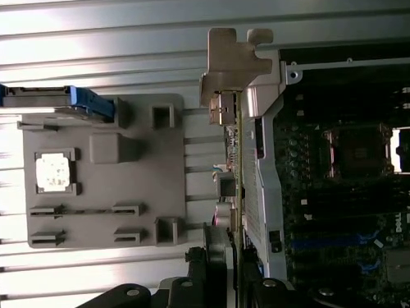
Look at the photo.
<question>Point (24, 114) or point (198, 51): which one is farther away from the camera?</question>
<answer>Point (198, 51)</answer>
<question>Point (15, 109) — depth? A rough figure will do.</question>
<answer>About 29 cm</answer>
<question>farther from camera: point (187, 49) or point (294, 56)?</question>
<answer>Point (187, 49)</answer>
<question>what depth is point (295, 209) at
A rough figure will do.</question>
<answer>About 43 cm</answer>
